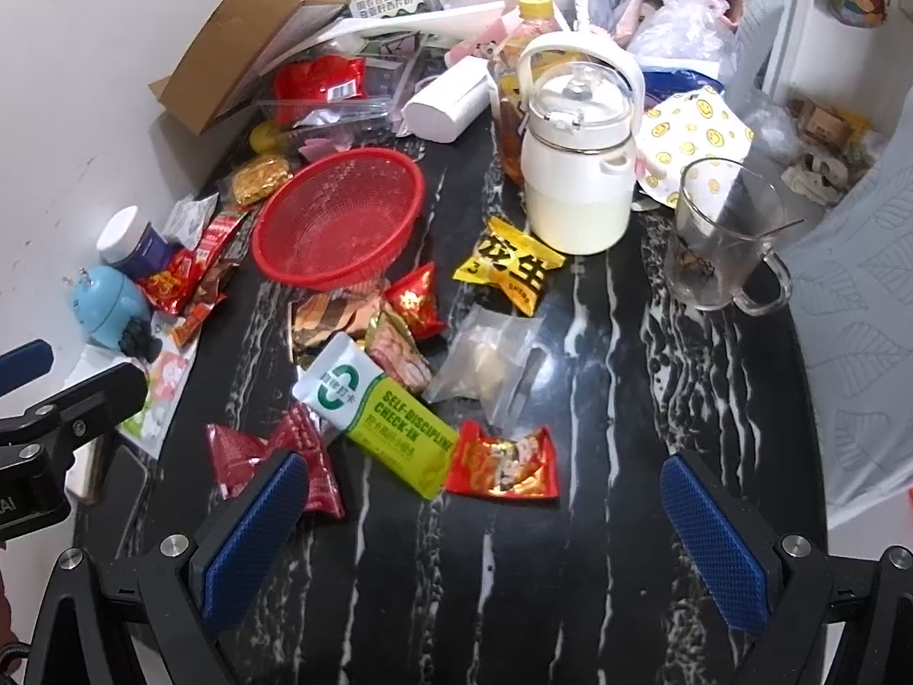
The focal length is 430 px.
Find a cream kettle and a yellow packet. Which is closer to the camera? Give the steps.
Cream kettle: pixel (584, 105), depth ≈ 26.9 cm
Yellow packet: pixel (511, 261), depth ≈ 35.5 cm
Comparison: 26.9 < 35.5
Closer to the camera: cream kettle
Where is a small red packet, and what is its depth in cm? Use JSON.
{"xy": [487, 466], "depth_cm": 28.3}
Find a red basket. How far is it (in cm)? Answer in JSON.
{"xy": [335, 226], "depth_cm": 45.2}
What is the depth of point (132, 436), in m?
0.34
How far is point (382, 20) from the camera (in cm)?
43.8
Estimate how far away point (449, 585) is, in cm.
26.2
